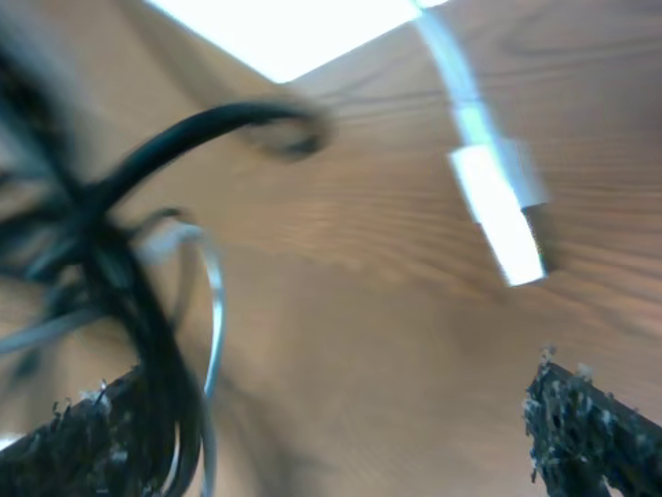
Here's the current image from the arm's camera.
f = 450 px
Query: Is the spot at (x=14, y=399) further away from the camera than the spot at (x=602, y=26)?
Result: yes
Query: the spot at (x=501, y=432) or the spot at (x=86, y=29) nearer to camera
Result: spot at (x=501, y=432)
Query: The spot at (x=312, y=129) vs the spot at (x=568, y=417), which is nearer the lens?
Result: spot at (x=568, y=417)
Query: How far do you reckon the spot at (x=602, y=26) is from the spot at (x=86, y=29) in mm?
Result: 792
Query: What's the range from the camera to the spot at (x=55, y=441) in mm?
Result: 70
